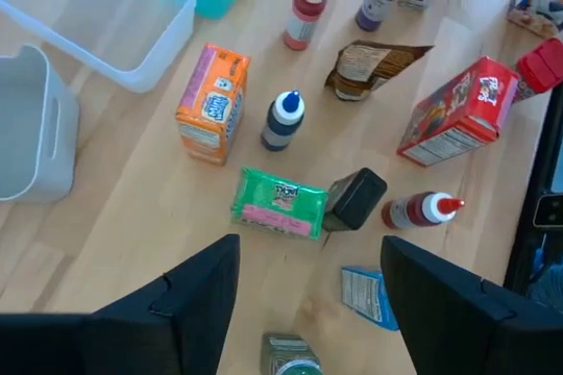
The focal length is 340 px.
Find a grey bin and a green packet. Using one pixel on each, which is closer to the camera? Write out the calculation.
Grey bin: at (0, 124), depth ≈ 35.0 cm
Green packet: at (279, 201), depth ≈ 26.0 cm
Comparison: 26.0 < 35.0
Closer to the camera: green packet
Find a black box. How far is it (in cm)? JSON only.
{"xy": [355, 198], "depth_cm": 31.6}
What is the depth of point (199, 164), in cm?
38.1
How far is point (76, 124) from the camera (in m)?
0.36
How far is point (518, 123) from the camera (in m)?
0.46
